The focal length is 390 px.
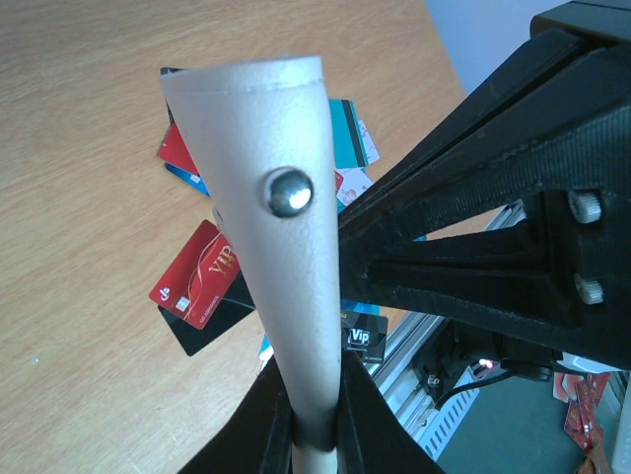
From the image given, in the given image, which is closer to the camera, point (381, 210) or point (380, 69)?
point (381, 210)

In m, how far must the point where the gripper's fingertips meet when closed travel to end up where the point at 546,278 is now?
0.063

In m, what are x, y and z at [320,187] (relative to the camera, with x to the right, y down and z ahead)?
(0.001, -0.006, 0.050)

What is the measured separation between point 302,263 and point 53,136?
323 millimetres

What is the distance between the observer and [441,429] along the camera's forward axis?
18.86 inches

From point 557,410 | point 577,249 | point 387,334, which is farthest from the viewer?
point 557,410

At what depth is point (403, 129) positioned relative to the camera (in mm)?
522

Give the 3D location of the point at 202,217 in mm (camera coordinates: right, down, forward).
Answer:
(-101, -15, 354)

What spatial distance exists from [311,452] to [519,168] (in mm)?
70

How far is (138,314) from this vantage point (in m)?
0.314

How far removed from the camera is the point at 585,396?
0.676 m

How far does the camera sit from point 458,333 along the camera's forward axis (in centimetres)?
50.2

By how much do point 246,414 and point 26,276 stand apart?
0.952 feet

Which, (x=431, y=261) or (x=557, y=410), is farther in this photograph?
(x=557, y=410)

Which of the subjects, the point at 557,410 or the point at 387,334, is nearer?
the point at 387,334

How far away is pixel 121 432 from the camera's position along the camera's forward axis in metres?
0.297

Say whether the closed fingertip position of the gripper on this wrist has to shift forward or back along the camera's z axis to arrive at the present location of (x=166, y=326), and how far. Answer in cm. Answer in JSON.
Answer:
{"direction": "forward", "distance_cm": 22.9}

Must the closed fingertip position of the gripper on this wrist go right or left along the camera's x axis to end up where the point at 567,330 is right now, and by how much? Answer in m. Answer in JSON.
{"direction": "right", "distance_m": 0.056}

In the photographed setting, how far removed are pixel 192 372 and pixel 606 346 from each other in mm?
315

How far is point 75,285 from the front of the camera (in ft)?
0.959

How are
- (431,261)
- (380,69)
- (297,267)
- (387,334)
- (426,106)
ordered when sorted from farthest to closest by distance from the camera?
(426,106) → (380,69) → (387,334) → (431,261) → (297,267)

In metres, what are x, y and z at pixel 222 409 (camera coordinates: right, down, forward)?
(-0.080, 0.155, 0.341)

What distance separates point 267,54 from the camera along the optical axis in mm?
415

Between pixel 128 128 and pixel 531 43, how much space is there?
0.320 metres

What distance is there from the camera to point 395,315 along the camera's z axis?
47.0cm

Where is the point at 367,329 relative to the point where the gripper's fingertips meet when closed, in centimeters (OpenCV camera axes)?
(6.2, 7.4, 34.4)

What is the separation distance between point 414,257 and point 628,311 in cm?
4.8
